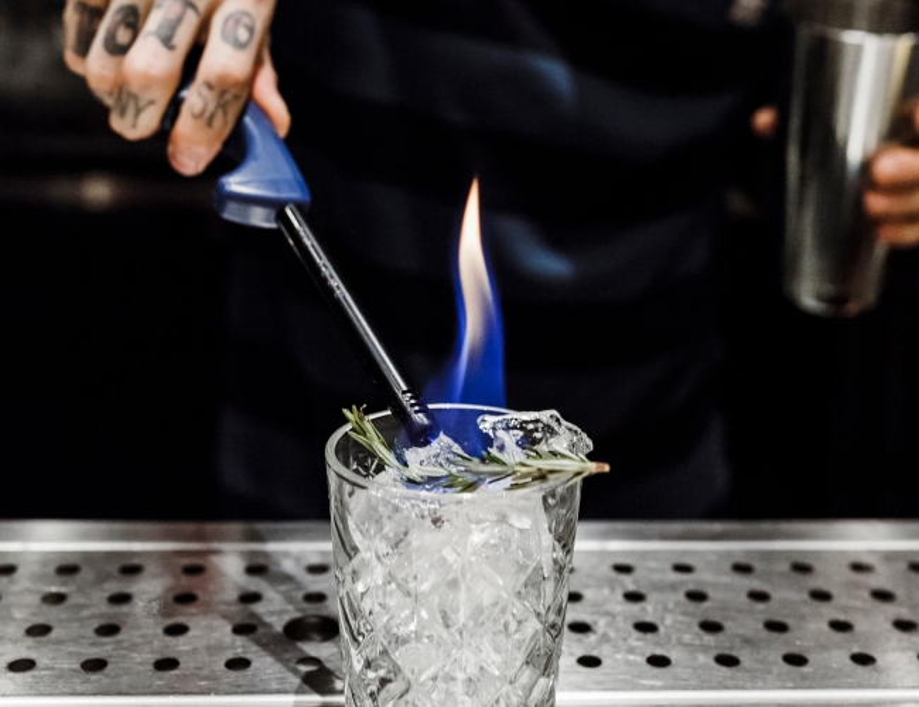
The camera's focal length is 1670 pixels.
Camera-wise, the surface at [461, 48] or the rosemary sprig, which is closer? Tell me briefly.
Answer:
Closer: the rosemary sprig
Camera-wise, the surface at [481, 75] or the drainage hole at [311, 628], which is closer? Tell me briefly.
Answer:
Closer: the drainage hole at [311, 628]
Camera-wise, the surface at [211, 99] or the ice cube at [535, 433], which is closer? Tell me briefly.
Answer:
Closer: the ice cube at [535, 433]
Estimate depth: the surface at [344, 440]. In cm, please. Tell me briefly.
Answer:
The camera is 56.8 cm from the surface at [344, 440].
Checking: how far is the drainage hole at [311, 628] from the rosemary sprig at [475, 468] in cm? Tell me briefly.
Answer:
14.6 cm or so.
